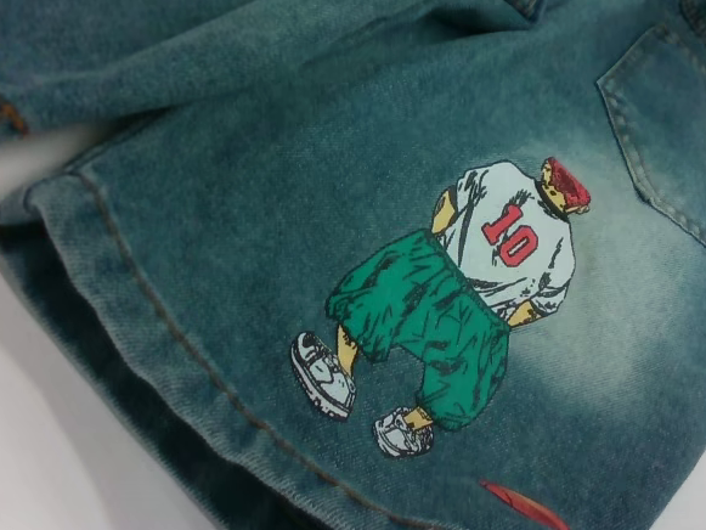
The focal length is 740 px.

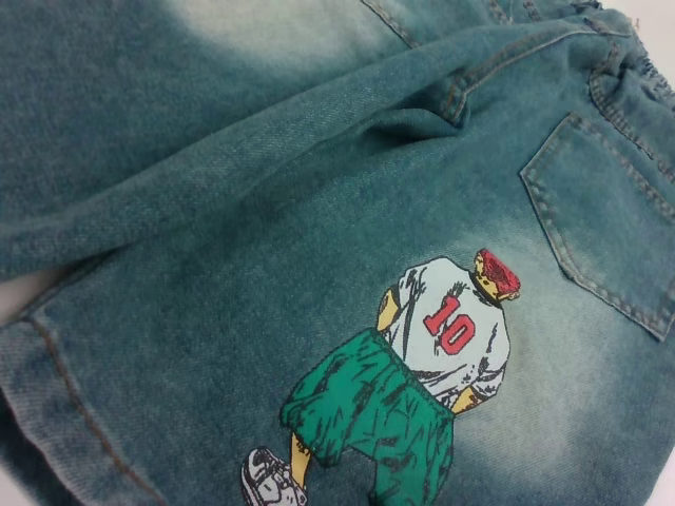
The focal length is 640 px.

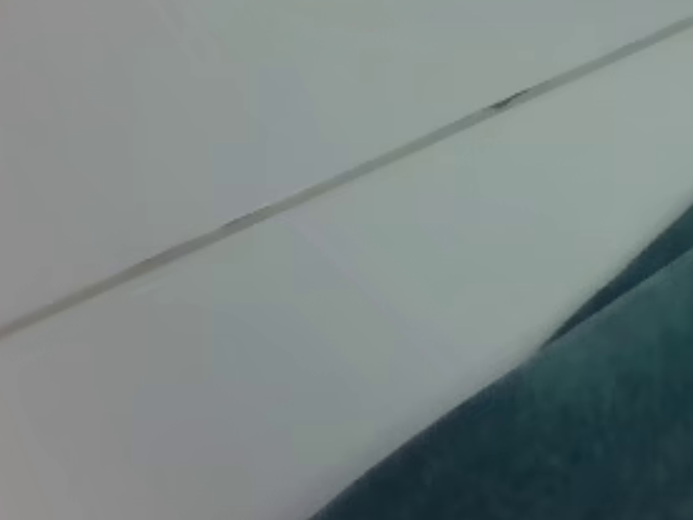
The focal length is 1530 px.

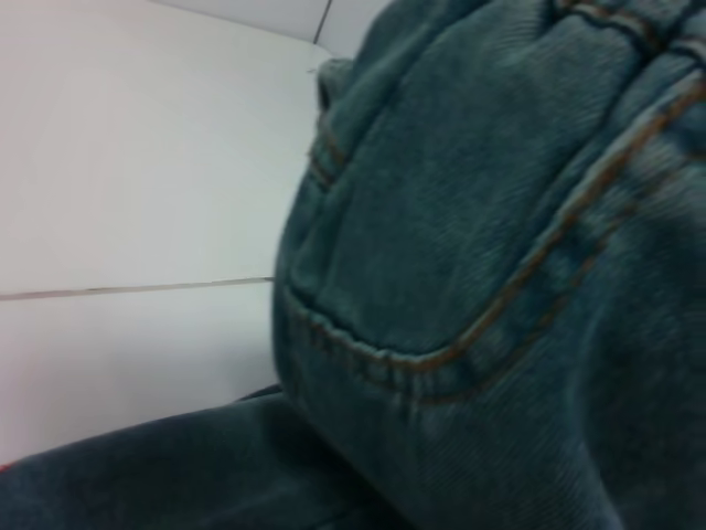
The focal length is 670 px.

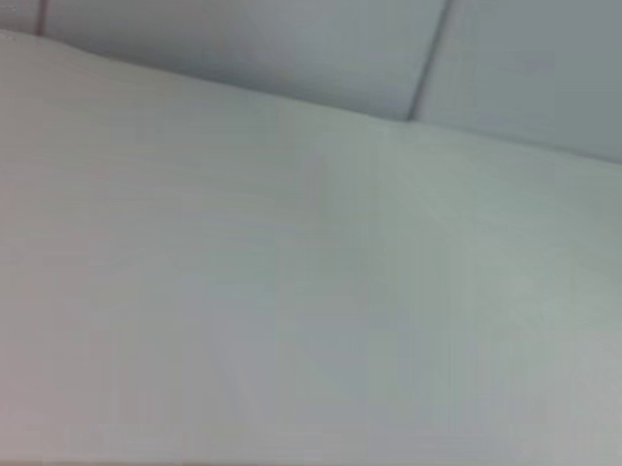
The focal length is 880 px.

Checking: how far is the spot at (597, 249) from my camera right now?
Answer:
76.1 centimeters
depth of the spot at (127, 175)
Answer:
60.5 centimeters
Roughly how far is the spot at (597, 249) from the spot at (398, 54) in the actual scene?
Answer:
32.3 centimeters
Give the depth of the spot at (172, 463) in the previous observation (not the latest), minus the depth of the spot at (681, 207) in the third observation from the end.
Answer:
-23.2 centimeters
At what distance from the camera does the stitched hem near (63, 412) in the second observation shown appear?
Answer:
17.0 centimeters
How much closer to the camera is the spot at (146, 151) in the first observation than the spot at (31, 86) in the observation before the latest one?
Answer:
31.3 centimeters
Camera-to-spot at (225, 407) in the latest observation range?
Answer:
39.1 centimeters
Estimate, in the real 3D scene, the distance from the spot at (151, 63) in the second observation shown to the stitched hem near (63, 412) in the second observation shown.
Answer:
13.9 centimeters
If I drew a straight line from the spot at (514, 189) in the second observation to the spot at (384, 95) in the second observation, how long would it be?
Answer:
11.1 centimeters
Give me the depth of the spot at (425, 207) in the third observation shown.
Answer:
45.1 centimeters
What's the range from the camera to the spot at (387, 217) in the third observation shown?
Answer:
44.5 centimeters
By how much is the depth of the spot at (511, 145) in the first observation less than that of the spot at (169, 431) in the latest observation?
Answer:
6.5 centimeters
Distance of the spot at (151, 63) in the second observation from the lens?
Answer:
24.8 centimeters
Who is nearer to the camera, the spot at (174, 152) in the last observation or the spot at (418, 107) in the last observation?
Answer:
The spot at (174, 152) in the last observation
